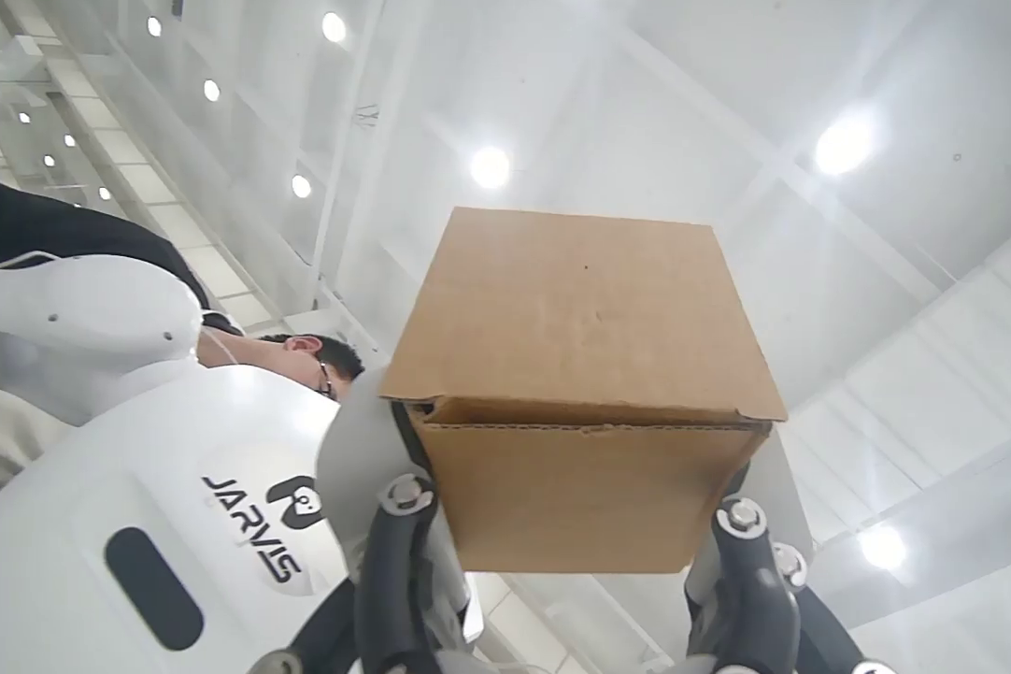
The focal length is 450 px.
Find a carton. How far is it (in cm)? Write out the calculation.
Pixel: (582, 378)
Edges: (382, 383), (784, 409)
Size in pixels = sqrt((784 - 382)^2 + (409 - 383)^2) = 403 px
Actual size: about 8.2 cm
Depth = focal length * actual size / size in pixels = 450 * 8.2 / 403 = 9.2 cm
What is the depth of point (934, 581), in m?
5.221
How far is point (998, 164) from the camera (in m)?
4.561
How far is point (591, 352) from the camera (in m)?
0.098
